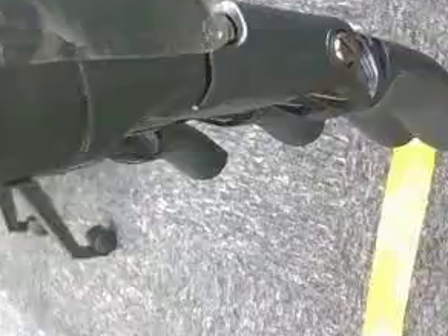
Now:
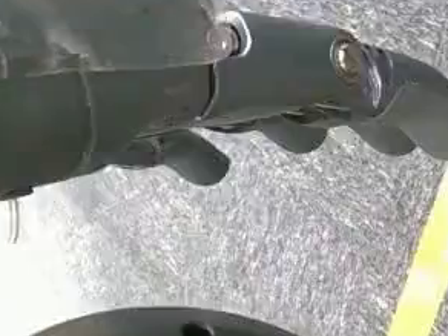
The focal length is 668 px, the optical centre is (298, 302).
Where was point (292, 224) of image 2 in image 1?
[244, 292]
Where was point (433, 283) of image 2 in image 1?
[389, 323]
